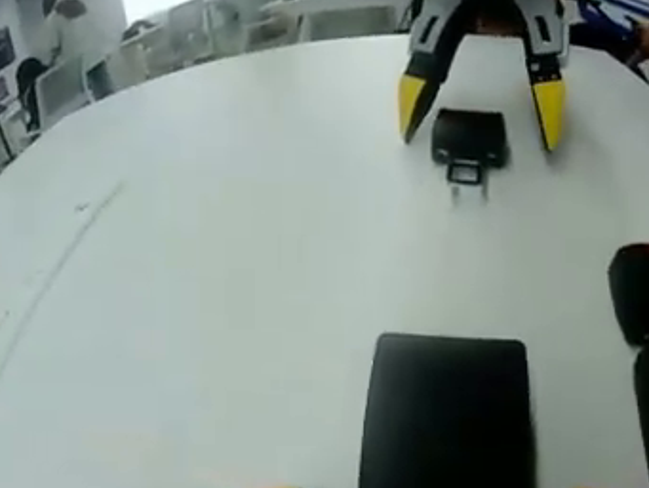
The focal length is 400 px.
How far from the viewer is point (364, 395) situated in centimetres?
14.2

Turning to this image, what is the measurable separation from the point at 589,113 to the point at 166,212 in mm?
373

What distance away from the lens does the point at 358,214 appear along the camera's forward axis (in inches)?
9.00

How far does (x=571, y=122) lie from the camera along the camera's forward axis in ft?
0.96

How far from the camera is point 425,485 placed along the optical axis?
0.292 ft

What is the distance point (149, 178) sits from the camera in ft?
1.11

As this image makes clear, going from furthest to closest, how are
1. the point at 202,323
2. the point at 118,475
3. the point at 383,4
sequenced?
the point at 383,4, the point at 202,323, the point at 118,475

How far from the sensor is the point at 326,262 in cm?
20.3

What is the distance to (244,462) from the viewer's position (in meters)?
0.13

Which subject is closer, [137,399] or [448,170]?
[137,399]

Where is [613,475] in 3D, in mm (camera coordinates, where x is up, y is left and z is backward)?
(-77, -94, -92)

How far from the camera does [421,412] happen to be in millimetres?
103

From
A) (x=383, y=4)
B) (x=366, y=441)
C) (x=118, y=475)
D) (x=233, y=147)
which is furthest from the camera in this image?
(x=383, y=4)

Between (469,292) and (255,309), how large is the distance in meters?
0.10

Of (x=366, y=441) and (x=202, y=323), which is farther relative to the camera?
(x=202, y=323)

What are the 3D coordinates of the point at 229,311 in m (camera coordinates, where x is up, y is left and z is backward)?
(-0.031, 0.047, -0.190)

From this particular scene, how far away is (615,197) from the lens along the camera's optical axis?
0.20 metres

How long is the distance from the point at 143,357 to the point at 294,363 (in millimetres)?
80

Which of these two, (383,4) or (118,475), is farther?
(383,4)

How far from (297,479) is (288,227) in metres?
0.14

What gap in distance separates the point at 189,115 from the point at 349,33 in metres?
1.89

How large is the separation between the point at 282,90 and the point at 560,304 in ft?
1.29

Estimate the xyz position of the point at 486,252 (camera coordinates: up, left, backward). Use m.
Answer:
(-0.003, -0.079, -0.187)
